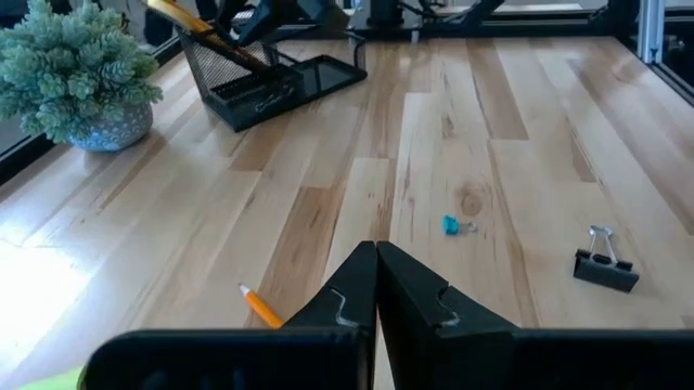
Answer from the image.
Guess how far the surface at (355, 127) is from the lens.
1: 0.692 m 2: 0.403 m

2

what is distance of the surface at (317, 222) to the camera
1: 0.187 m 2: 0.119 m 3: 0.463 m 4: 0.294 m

4

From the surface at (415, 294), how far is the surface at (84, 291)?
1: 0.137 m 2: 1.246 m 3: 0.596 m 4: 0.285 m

4

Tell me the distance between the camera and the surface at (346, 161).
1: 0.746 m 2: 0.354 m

2

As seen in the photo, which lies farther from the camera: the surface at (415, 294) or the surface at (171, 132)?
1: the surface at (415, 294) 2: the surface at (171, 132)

2

